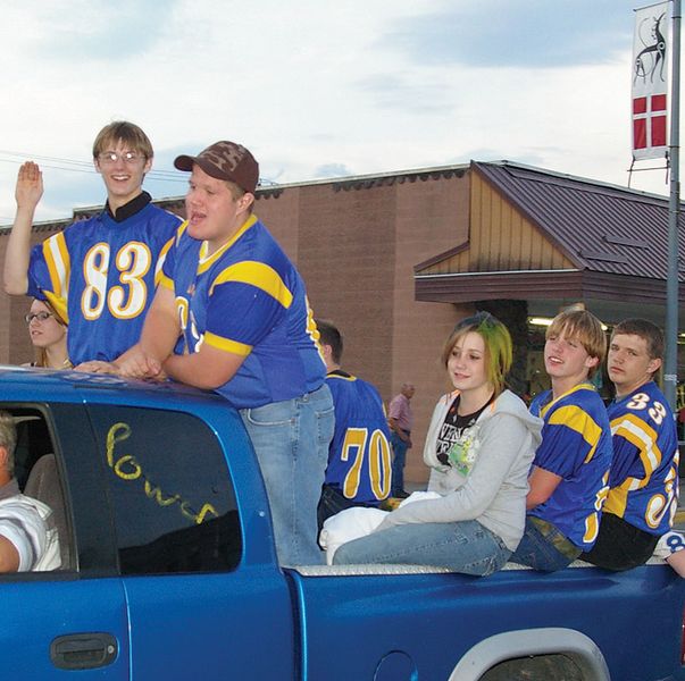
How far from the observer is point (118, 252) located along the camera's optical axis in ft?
14.4

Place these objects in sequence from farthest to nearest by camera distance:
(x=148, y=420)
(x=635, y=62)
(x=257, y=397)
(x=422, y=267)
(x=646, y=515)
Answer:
(x=422, y=267) → (x=635, y=62) → (x=646, y=515) → (x=257, y=397) → (x=148, y=420)

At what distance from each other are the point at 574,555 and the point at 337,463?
6.28 feet

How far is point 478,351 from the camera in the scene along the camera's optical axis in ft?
13.0

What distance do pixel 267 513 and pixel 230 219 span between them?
1.08 m

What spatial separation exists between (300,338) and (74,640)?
1.41 metres

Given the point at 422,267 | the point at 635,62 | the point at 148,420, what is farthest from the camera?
the point at 422,267

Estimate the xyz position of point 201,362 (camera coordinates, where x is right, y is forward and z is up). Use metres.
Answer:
(-0.43, 3.38, -0.07)

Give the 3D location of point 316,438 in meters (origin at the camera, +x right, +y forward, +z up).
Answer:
(-0.08, 3.56, -0.32)

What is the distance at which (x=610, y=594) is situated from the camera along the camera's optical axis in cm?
377

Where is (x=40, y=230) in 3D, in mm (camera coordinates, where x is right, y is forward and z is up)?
(-7580, 27500, 2750)

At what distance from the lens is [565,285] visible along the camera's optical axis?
17.3 metres

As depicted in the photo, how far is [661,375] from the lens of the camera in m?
21.9

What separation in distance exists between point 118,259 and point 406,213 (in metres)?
16.3

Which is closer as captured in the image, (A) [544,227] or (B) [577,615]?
(B) [577,615]

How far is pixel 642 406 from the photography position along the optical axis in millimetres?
4793

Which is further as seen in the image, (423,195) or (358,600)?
(423,195)

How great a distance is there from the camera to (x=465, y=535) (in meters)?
3.51

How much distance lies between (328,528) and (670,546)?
1543 mm

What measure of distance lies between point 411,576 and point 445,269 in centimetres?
1605

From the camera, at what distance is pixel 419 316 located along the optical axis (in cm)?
2028

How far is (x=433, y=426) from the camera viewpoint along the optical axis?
166 inches
